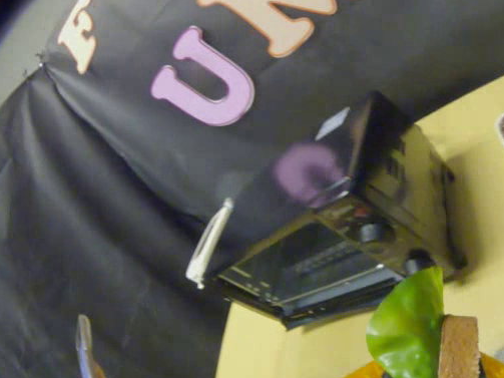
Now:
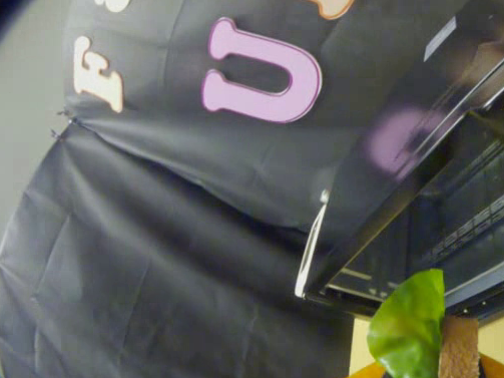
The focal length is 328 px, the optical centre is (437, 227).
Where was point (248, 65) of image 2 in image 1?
[199, 71]
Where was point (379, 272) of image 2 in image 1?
[256, 272]
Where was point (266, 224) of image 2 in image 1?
[171, 207]
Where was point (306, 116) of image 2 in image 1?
[230, 125]
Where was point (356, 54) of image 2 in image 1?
[286, 87]
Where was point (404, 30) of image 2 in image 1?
[331, 79]
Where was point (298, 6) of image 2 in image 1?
[253, 37]
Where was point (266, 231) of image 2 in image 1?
[169, 214]
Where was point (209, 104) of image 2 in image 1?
[155, 92]
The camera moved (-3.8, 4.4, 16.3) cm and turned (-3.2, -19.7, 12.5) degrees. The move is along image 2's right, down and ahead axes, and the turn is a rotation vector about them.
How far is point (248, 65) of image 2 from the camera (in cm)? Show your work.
Same point in image 1: (199, 71)
Lens distortion: too large to triangulate
Estimated depth ≈ 54.3 cm
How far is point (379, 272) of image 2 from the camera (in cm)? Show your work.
Same point in image 1: (256, 272)
Lens distortion: too large to triangulate
Estimated depth ≈ 34.6 cm
